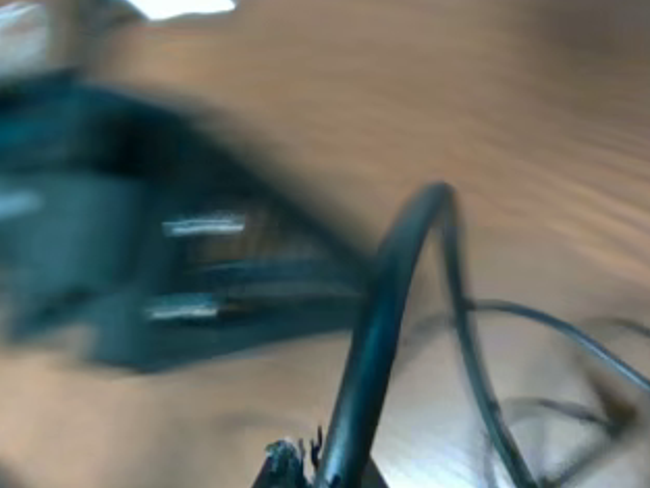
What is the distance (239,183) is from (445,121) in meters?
0.357

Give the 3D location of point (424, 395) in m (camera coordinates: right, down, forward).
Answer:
(0.067, 0.102, 0.454)

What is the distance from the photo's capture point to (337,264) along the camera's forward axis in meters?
0.174

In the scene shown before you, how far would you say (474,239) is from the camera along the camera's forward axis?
461mm

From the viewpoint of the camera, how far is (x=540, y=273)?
0.435m

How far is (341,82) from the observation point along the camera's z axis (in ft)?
1.789

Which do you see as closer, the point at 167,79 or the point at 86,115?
the point at 86,115

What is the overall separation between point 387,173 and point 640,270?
18.6cm

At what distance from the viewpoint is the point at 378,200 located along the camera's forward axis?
1.655ft

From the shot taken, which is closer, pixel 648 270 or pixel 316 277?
pixel 316 277

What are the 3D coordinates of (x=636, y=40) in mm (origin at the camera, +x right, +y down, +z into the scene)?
(199, -130, 439)

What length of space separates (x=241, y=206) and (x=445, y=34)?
390 millimetres

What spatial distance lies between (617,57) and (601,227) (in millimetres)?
113

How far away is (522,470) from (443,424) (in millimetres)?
56

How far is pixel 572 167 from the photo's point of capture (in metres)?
0.441

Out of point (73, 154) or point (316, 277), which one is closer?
point (73, 154)

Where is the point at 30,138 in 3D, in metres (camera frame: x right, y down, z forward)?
(-0.073, -0.026, 0.165)

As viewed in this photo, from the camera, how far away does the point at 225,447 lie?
1.715ft

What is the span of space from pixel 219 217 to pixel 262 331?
31 mm

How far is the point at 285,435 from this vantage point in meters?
0.499

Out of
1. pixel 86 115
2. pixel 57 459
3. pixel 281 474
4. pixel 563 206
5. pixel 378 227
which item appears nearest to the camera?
pixel 281 474

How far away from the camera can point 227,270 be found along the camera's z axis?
0.166 m

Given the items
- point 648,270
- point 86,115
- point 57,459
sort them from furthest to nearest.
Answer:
point 57,459 > point 648,270 > point 86,115
